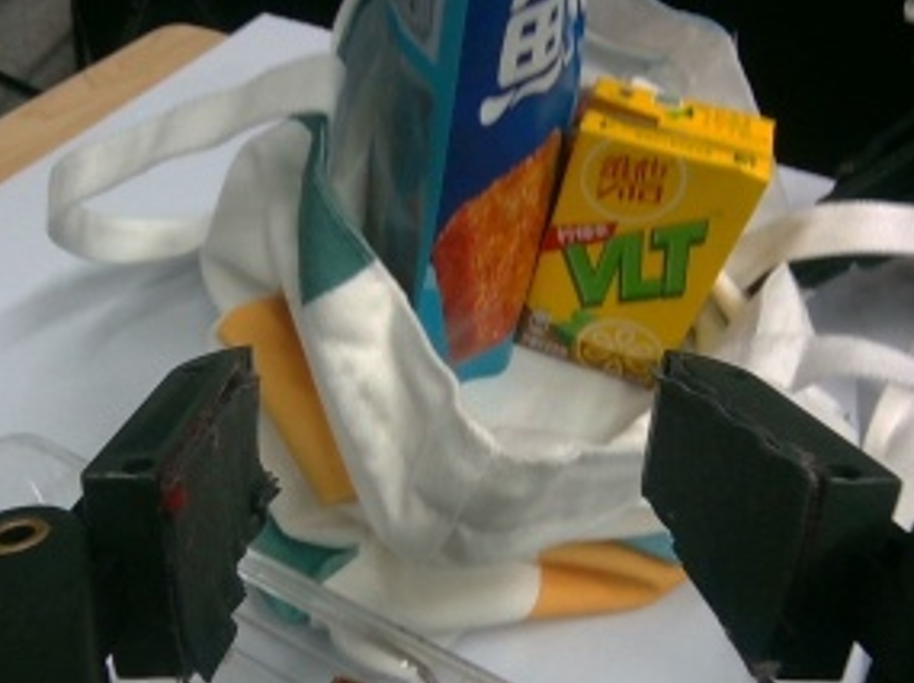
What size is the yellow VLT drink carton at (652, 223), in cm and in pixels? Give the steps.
Actual size ~ 10.7 cm
Endpoints: (608, 369), (689, 102)
Apparent size = sqrt((689 - 608)**2 + (369 - 102)**2) = 279 px
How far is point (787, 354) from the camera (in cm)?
20.6
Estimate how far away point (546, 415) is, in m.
0.286
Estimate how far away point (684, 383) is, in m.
0.094
